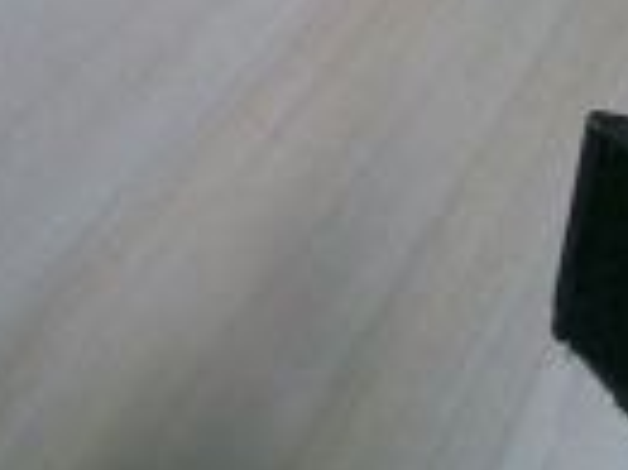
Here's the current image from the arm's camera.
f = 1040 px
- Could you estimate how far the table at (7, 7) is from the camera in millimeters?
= 157
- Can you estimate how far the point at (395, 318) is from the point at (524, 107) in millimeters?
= 42
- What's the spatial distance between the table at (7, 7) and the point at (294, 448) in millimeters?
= 79
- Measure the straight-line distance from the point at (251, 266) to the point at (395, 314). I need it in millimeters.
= 21
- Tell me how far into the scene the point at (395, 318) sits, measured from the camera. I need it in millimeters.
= 156
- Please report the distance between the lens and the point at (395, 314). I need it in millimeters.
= 157
